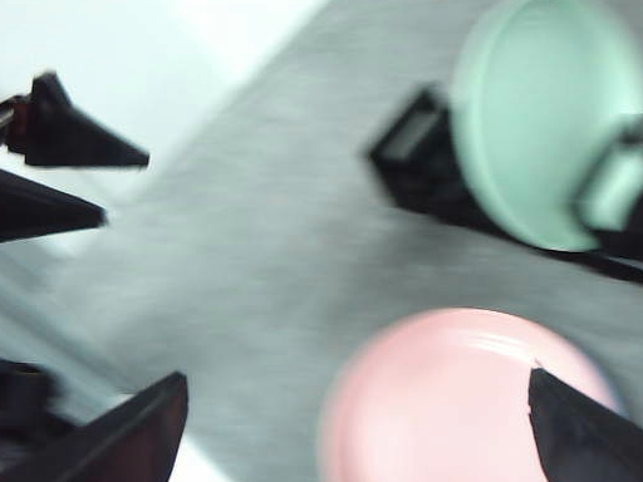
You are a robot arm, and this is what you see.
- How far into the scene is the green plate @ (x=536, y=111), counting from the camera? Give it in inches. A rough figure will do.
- 18 in.
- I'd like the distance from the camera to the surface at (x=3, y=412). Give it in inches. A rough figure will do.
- 19 in.
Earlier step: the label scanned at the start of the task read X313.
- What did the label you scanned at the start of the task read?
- The label I scanned read X313.
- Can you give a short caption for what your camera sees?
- A blurry view of two pastel dishes and a black holder on a grey surface.
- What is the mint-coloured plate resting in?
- A black rack or holder
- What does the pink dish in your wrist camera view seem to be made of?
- Smooth plastic, by the look of it
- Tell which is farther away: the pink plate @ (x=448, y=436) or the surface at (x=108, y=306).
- The surface at (x=108, y=306).
